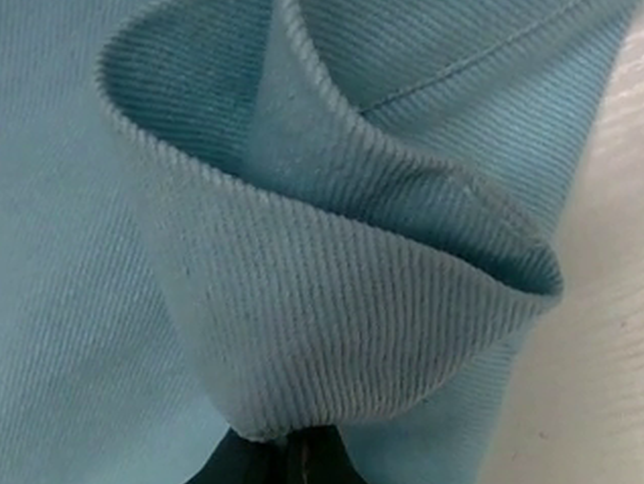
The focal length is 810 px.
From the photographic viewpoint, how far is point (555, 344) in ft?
0.57

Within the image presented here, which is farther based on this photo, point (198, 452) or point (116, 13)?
point (198, 452)

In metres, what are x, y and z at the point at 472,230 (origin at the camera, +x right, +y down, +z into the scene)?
(0.028, -0.002, 0.149)

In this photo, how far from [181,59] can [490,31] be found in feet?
0.19

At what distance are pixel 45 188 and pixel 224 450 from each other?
0.352ft

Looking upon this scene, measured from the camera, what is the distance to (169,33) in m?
0.15

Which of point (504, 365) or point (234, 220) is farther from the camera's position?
point (504, 365)

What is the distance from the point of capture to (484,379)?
176 mm

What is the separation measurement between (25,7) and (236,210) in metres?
0.09

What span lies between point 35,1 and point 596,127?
0.12 metres

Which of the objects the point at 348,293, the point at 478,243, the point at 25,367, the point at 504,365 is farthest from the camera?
the point at 25,367

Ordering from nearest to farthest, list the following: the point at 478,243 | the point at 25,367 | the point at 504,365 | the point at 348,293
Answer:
the point at 348,293
the point at 478,243
the point at 504,365
the point at 25,367

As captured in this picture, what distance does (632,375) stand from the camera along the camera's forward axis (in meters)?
0.17

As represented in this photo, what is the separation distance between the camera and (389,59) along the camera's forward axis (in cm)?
15.3

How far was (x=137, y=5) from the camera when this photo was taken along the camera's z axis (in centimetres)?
17.8

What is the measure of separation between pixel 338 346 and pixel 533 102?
0.07 metres

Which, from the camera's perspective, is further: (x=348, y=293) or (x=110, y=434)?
(x=110, y=434)

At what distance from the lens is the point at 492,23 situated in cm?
15.2

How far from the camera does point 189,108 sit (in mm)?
155

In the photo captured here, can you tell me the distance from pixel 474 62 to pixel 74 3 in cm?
9.0

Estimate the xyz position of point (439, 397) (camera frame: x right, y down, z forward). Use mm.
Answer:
(26, 34, 175)

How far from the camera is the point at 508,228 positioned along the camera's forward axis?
0.15 metres

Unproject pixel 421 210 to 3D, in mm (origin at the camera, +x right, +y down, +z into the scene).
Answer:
(18, -5, 146)
